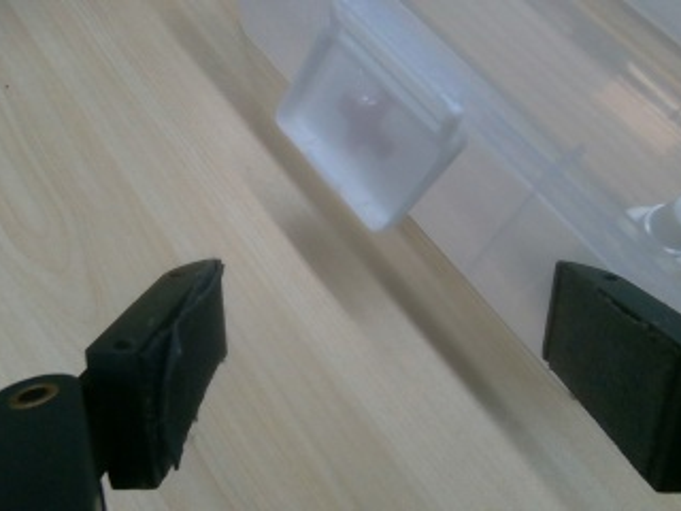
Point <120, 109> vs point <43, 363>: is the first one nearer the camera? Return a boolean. false
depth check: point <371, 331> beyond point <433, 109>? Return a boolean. true
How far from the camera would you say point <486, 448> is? 7.7 inches.
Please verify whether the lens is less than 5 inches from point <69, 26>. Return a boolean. false
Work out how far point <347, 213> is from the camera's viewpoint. That's 9.2 inches.
